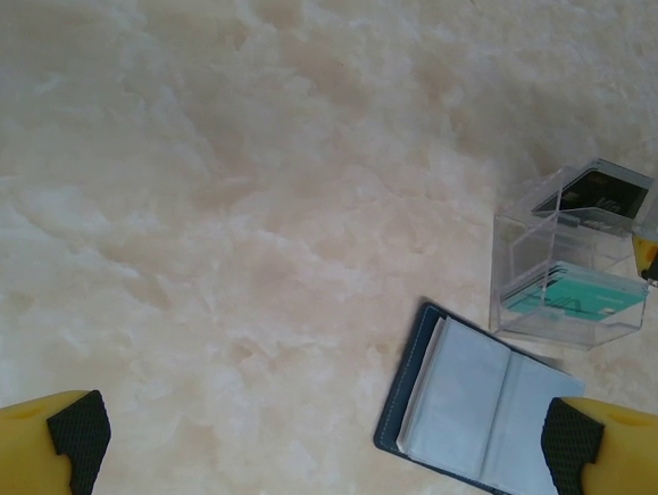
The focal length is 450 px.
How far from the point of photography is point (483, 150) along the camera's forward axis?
0.369 metres

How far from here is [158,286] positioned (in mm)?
258

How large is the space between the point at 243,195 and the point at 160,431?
0.147m

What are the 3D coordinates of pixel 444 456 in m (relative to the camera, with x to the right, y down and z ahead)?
(0.077, 0.139, 0.295)

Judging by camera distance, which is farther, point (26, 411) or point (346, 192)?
point (346, 192)

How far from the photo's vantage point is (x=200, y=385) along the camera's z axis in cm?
25.7

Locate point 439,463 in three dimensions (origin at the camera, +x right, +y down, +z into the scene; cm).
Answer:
(7.3, 14.3, 29.3)

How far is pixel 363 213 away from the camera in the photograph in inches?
12.48

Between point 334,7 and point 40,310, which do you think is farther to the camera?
point 334,7

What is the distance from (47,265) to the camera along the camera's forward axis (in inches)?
9.37

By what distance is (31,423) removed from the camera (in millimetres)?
73

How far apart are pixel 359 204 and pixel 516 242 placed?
140 mm

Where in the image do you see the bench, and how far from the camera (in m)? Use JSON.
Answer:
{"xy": [250, 147], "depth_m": 0.294}

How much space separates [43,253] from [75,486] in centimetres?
19.4

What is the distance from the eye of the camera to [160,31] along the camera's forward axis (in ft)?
0.933

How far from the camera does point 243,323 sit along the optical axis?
0.894ft

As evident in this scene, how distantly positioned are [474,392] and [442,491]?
70mm

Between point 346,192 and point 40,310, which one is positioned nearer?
point 40,310
